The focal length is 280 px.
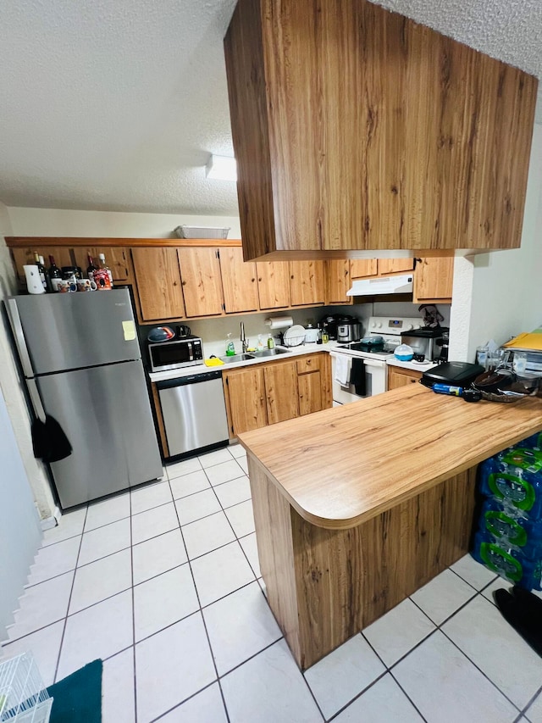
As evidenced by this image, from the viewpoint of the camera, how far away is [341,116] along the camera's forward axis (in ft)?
2.92

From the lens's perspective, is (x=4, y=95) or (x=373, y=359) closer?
(x=4, y=95)

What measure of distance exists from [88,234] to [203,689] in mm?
3286

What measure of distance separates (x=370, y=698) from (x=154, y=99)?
2.67 m

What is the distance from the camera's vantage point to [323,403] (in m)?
3.50

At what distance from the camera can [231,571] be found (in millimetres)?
1643

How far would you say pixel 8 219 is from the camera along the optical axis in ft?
7.50

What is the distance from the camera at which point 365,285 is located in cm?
297

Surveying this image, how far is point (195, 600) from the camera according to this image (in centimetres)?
149

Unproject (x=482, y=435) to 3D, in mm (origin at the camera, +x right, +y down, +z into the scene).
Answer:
(832, 290, 1101)

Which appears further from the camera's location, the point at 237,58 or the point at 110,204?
the point at 110,204

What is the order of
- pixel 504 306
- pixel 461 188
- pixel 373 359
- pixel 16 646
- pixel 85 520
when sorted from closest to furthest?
pixel 461 188, pixel 16 646, pixel 504 306, pixel 85 520, pixel 373 359

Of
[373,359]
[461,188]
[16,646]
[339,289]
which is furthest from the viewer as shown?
[339,289]

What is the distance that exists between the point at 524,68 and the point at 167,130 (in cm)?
166

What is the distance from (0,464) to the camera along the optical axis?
1579 millimetres

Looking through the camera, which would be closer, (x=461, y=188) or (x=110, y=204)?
(x=461, y=188)

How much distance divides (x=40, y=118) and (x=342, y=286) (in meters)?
2.81

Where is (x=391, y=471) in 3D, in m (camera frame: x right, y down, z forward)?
(0.40, 0.36, 0.92)

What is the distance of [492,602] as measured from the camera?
137cm

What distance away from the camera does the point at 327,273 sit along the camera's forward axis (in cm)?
354

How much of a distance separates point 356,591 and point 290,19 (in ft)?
6.63

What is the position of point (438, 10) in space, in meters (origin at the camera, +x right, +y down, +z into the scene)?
(0.55, -1.15, 0.91)

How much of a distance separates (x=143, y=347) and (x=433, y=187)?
8.99ft
